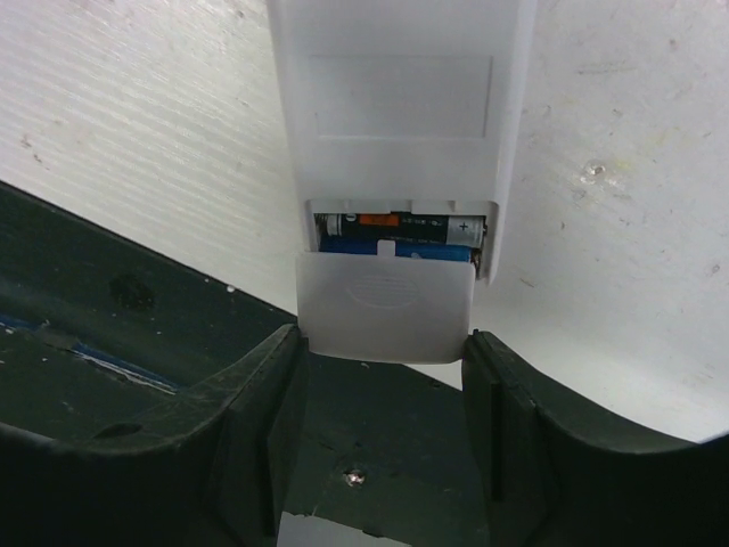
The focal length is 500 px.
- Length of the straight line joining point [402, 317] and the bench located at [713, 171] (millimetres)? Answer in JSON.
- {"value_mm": 93}
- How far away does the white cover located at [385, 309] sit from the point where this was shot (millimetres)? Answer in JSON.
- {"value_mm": 137}
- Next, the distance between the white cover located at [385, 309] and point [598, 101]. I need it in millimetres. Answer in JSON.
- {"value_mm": 76}
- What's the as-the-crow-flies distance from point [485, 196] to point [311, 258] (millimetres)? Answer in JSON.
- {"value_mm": 48}
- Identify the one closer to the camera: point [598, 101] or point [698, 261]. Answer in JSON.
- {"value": "point [598, 101]"}
